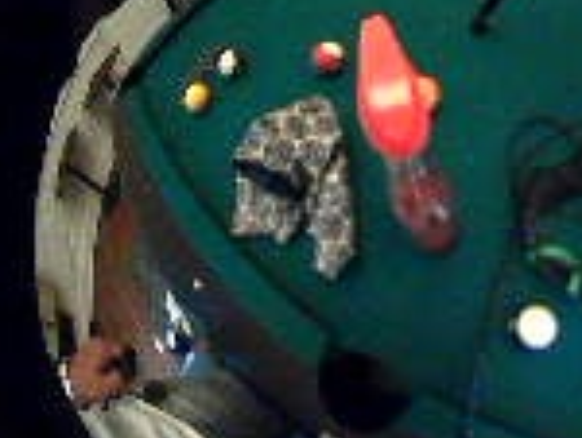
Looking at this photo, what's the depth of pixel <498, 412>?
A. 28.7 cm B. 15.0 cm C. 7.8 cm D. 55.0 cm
A. 28.7 cm

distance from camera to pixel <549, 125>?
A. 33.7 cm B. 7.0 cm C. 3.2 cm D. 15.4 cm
A. 33.7 cm

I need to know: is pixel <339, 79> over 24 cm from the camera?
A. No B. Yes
B. Yes

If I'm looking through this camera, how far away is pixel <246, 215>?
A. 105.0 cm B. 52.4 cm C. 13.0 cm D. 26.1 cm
B. 52.4 cm

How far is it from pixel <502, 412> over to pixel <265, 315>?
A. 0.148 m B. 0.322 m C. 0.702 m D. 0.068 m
B. 0.322 m

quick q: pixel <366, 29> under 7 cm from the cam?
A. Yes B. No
B. No

